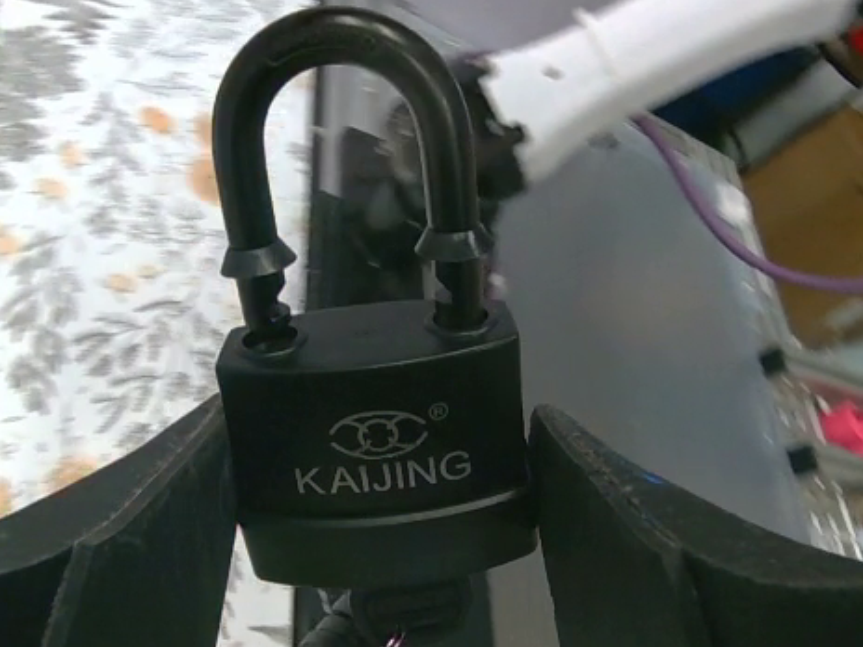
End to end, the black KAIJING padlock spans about 0.100 metres.
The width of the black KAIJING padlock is 0.041 metres.
